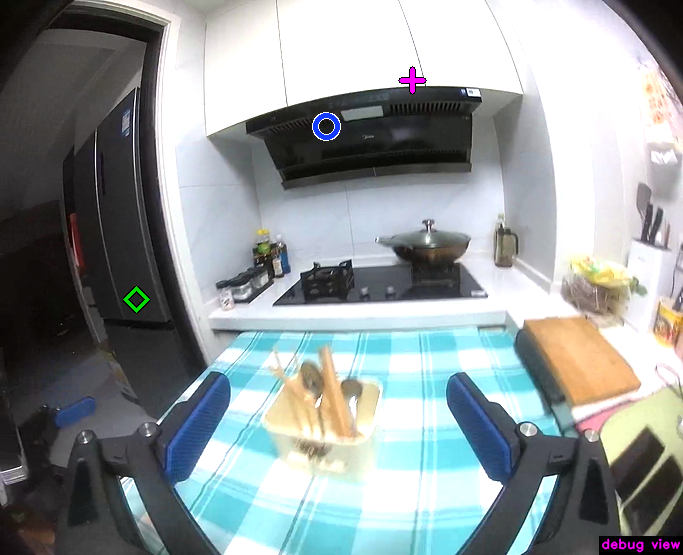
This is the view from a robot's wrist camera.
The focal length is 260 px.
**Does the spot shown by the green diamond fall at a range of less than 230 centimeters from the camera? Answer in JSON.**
{"result": true}

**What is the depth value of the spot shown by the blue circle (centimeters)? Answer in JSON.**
{"result_cm": 91.0}

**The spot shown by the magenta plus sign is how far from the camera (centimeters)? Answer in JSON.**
{"result_cm": 64.1}

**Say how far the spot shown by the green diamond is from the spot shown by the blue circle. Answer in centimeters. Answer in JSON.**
{"result_cm": 112.3}

